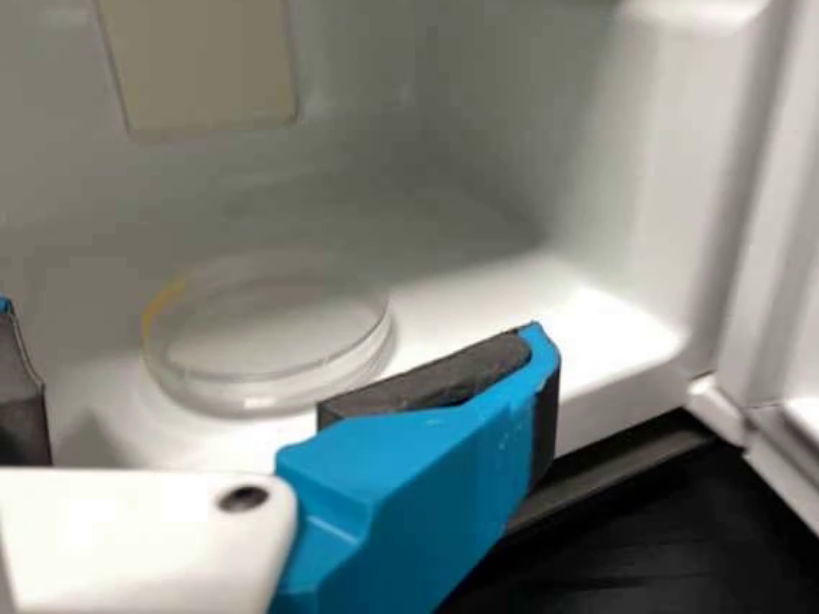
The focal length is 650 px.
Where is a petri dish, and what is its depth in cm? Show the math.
Pixel: (270, 332)
Opposite edges: (142, 349), (389, 316)
Size in the image = sqrt((389 - 142)**2 + (349 - 316)**2) = 249 px
Real size ~ 9.8 cm
Depth = focal length * real size / size in the image = 650 * 9.8 / 249 = 25.6 cm
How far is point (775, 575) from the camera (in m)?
0.26
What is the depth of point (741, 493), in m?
0.30
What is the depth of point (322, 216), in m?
0.40
